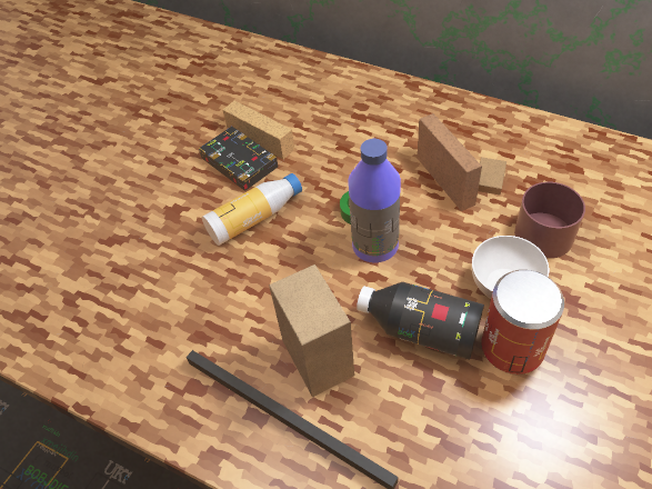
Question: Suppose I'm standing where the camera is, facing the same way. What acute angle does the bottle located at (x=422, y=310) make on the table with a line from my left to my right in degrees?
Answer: 22 degrees

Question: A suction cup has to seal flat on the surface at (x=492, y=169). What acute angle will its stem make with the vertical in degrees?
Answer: 0 degrees

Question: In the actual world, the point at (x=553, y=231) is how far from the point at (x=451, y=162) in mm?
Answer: 163 mm

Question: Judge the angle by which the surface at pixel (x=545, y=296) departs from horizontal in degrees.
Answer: 0 degrees

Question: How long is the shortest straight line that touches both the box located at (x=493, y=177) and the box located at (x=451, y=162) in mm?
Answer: 14 mm

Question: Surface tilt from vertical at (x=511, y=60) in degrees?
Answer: 0 degrees

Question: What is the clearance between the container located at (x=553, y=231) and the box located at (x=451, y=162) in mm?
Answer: 62 mm

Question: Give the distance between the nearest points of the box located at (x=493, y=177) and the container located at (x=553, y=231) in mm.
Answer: 48 mm

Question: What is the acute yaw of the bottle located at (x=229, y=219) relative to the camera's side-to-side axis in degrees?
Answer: 36 degrees

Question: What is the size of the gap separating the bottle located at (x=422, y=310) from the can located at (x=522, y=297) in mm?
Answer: 6 mm

